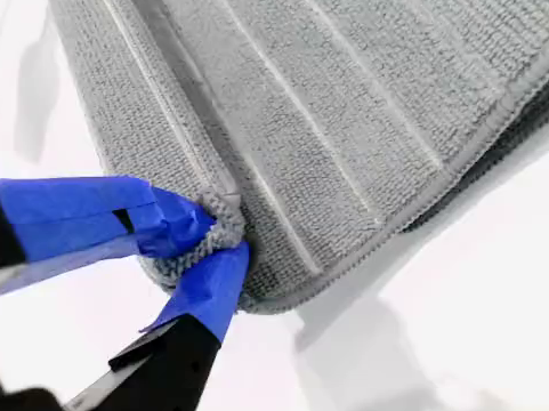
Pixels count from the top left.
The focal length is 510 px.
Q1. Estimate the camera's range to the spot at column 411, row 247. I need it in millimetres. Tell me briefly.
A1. The distance from the camera to the spot at column 411, row 247 is 169 mm.

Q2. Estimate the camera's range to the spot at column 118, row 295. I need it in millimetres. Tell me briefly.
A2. The distance from the camera to the spot at column 118, row 295 is 268 mm.

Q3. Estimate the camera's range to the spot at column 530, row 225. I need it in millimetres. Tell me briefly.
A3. The distance from the camera to the spot at column 530, row 225 is 146 mm.

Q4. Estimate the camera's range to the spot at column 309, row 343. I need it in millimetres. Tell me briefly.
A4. The distance from the camera to the spot at column 309, row 343 is 197 mm.

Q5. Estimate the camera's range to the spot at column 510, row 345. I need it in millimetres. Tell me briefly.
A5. The distance from the camera to the spot at column 510, row 345 is 151 mm.

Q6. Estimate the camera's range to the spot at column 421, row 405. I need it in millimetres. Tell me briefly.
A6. The distance from the camera to the spot at column 421, row 405 is 170 mm.

